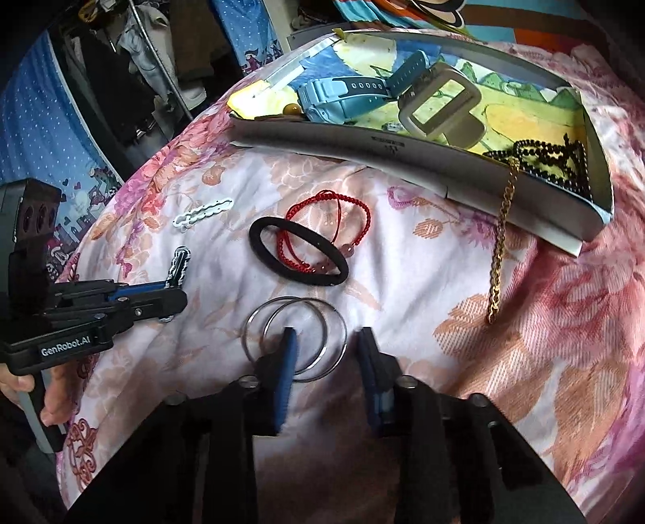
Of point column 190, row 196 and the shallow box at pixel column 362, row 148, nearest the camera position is the shallow box at pixel column 362, row 148.
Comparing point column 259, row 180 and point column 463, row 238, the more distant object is point column 259, row 180.
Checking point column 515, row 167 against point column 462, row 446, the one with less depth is point column 462, row 446.
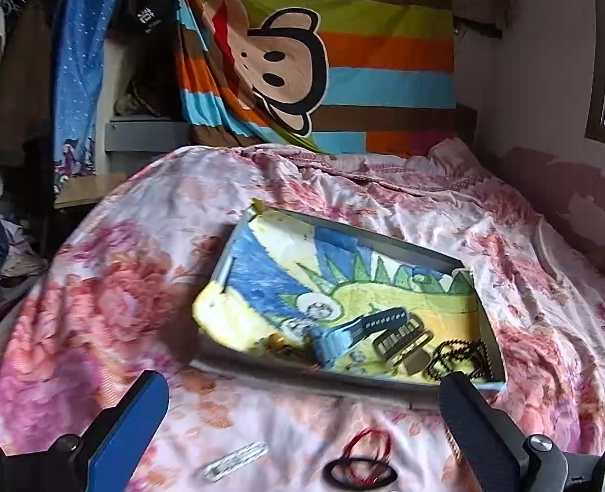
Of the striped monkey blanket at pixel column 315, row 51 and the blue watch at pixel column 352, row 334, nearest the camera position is the blue watch.
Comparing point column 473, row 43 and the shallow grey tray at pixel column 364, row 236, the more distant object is point column 473, row 43.
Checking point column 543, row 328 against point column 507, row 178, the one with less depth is point column 543, row 328.
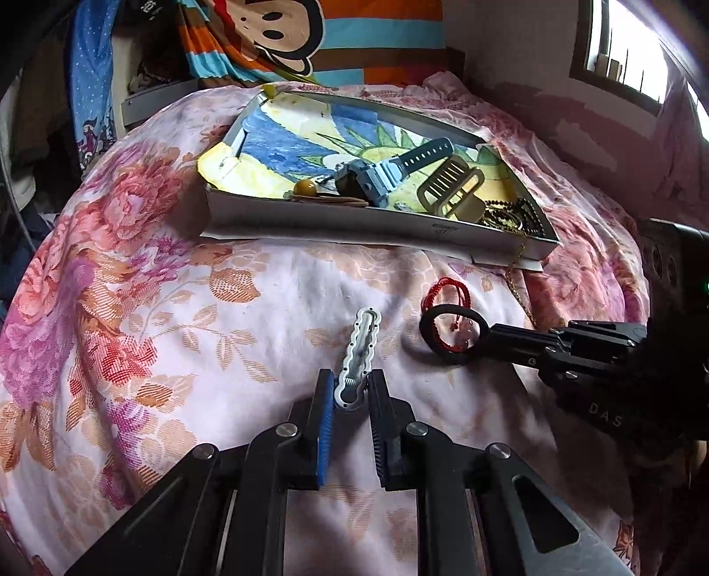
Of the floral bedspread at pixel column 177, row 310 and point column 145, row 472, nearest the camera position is point column 145, row 472.
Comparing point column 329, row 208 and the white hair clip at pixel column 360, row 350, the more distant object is point column 329, row 208.
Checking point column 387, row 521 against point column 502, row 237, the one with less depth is point column 387, row 521.
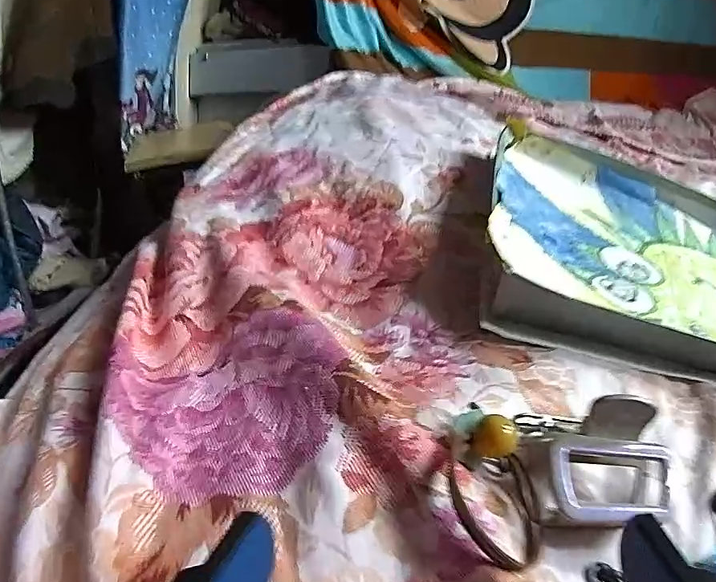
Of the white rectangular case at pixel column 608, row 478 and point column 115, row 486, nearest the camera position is point column 115, row 486.
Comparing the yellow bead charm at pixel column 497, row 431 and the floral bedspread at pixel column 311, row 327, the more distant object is the floral bedspread.
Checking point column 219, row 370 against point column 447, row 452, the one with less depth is point column 447, row 452.
